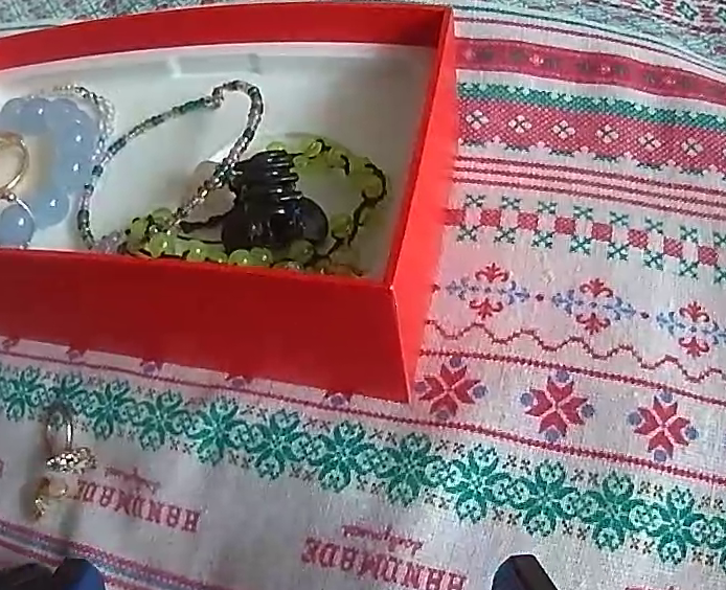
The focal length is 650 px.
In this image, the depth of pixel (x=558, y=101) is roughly twenty-one centimetres.
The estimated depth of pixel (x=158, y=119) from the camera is nineteen centimetres.
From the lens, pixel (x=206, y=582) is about fifteen centimetres away.
